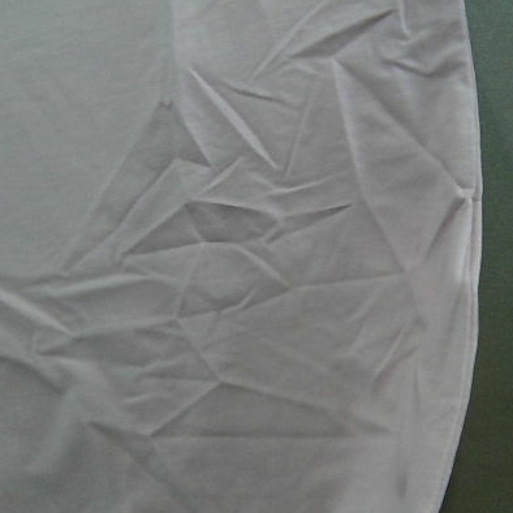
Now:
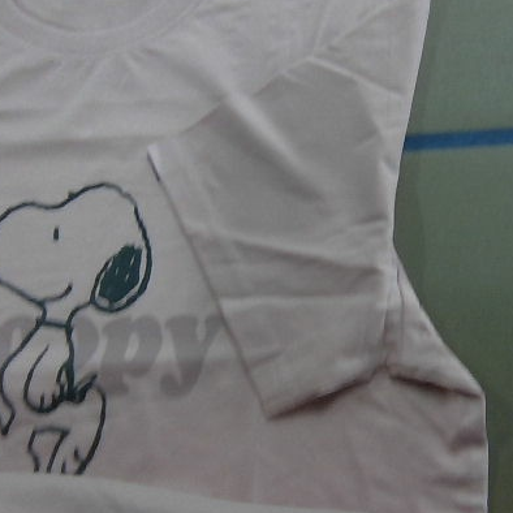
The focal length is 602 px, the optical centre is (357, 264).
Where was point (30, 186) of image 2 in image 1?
out of view
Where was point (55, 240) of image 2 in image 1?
out of view
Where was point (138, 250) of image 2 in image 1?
out of view
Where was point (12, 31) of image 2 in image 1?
out of view
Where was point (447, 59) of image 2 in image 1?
out of view
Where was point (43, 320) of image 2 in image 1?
out of view
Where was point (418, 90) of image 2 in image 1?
out of view
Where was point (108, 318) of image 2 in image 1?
out of view
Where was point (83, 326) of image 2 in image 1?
out of view
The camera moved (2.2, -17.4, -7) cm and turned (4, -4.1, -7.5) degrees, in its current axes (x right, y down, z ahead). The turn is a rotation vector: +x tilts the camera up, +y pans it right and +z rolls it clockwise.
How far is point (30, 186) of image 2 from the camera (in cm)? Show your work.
In image 1: out of view, so can't triangulate
Depth by eye ≈ 37.2 cm
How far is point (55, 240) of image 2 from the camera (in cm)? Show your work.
In image 1: out of view, so can't triangulate
Depth by eye ≈ 36.0 cm
